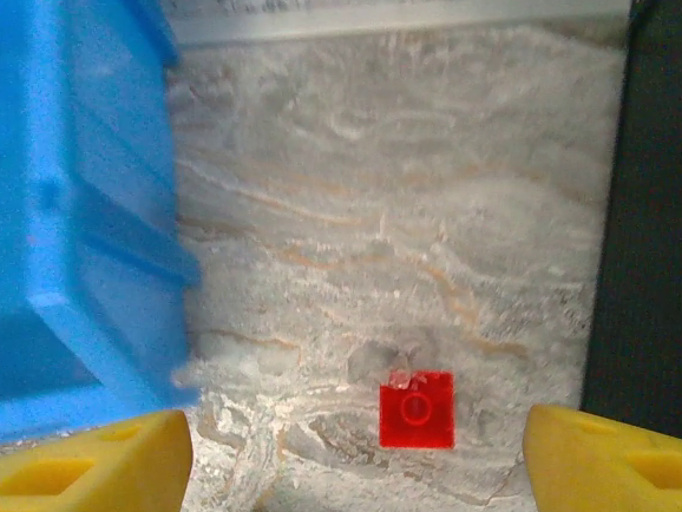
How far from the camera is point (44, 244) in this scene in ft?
0.437

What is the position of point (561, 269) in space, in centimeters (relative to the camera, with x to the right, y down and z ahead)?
(11.1, 0.7, 22.8)

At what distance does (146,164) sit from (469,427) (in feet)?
0.643

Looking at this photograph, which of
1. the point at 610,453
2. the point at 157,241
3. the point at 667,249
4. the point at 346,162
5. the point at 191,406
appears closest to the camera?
the point at 610,453

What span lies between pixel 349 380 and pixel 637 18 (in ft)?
0.761

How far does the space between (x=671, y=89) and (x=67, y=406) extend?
26.6 cm

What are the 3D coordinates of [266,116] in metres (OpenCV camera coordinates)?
(-0.042, -0.079, 0.262)

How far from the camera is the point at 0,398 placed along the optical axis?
0.232 m

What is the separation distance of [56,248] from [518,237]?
0.656ft

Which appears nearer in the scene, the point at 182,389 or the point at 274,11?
the point at 182,389

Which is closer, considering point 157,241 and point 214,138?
point 157,241

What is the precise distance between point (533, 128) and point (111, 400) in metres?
0.240

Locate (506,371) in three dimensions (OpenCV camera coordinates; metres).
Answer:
(0.080, 0.055, 0.219)

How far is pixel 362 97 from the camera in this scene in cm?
26.1

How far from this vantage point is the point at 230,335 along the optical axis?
23.4 cm

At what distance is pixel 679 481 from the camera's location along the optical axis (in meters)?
0.069

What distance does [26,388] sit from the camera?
0.232m

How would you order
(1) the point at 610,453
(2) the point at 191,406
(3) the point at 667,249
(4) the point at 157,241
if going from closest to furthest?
(1) the point at 610,453 < (3) the point at 667,249 < (4) the point at 157,241 < (2) the point at 191,406

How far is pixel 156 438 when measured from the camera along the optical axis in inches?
3.17

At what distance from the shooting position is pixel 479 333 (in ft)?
0.735

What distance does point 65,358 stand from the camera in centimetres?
23.4

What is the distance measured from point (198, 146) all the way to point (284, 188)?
0.185ft

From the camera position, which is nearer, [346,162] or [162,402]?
[162,402]
